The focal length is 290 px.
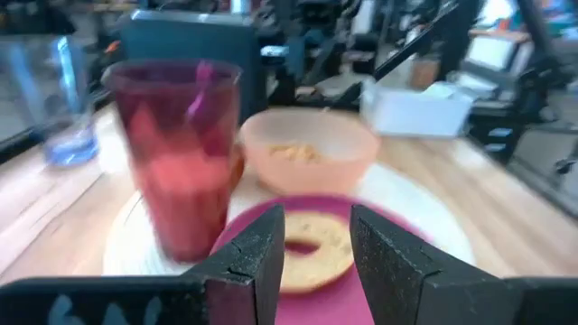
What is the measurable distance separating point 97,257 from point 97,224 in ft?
0.164

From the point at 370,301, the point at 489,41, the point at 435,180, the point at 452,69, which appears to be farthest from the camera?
the point at 489,41

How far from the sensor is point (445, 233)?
0.320 metres

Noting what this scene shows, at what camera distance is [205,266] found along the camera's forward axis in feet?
0.202

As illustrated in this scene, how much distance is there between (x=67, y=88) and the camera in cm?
34.9

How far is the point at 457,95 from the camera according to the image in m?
0.590

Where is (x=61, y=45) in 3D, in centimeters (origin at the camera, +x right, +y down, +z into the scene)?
(-27.4, -14.3, 34.5)

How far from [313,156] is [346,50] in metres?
0.170

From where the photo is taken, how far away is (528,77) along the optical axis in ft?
2.275

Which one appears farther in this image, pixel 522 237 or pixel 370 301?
pixel 522 237

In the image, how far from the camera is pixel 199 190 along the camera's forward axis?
0.222 meters

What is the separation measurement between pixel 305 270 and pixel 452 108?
0.474 meters

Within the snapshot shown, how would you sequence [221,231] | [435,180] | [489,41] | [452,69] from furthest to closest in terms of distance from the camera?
[489,41] → [452,69] → [435,180] → [221,231]

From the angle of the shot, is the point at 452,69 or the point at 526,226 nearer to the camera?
the point at 526,226

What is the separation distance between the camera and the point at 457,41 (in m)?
0.615

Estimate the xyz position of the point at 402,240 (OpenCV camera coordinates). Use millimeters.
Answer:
(28, 19, 74)

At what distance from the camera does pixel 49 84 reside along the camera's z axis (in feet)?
1.099

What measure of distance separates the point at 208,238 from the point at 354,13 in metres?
0.384

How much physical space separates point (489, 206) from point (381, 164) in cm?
15.2

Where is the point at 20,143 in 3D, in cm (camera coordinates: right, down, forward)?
(-37.4, -2.9, 39.9)

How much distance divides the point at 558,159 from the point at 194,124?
3318 mm

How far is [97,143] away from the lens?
44.6cm

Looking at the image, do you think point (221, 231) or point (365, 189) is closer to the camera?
point (221, 231)
